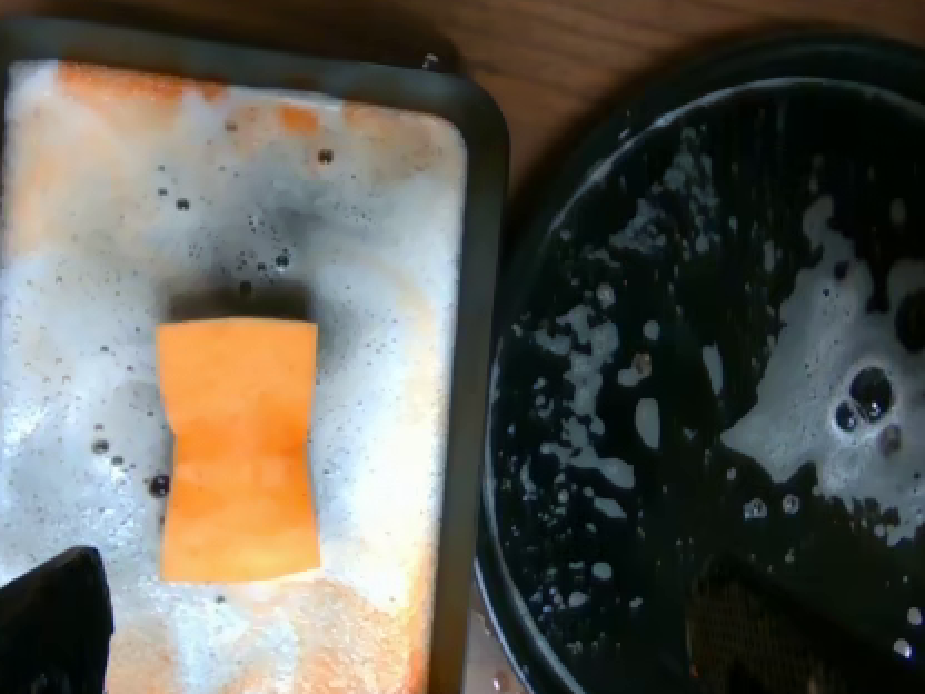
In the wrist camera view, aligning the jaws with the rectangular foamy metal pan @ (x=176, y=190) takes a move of 8.3 cm to the left and 0.1 cm up.
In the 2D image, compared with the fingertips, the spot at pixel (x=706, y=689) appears lower.
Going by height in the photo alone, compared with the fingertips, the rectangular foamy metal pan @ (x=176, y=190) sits higher.
